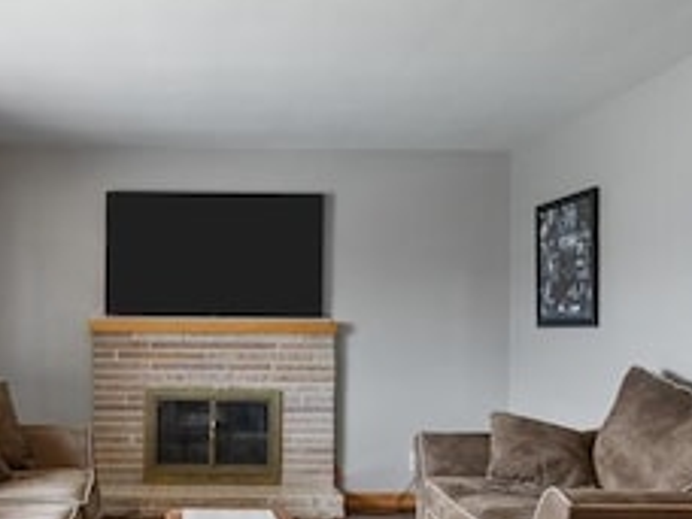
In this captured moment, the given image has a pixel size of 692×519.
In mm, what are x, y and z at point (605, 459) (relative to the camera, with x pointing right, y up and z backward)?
(1021, -830, -3759)

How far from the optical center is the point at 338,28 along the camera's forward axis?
3.57 metres

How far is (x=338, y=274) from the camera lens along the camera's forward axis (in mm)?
5918

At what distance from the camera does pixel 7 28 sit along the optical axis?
3.37 metres

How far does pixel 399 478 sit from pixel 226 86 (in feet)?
9.64

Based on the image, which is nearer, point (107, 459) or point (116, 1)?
point (116, 1)

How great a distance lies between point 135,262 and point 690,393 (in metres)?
3.37

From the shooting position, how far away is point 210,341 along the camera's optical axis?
561cm

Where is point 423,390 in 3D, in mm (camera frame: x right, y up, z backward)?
(472, -884, -5960)

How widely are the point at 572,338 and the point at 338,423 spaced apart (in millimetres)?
1570

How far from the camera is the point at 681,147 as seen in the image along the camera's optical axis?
13.9 feet

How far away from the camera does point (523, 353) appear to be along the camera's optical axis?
5.84m

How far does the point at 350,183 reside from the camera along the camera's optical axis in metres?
5.98

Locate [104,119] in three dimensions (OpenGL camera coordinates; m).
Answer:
(-1.39, 0.79, -4.90)

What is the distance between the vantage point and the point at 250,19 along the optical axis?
3.41m

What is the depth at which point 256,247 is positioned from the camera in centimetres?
575

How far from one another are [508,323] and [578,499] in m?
3.40

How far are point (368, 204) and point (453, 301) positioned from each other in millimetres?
860

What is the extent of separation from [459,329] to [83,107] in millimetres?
2873
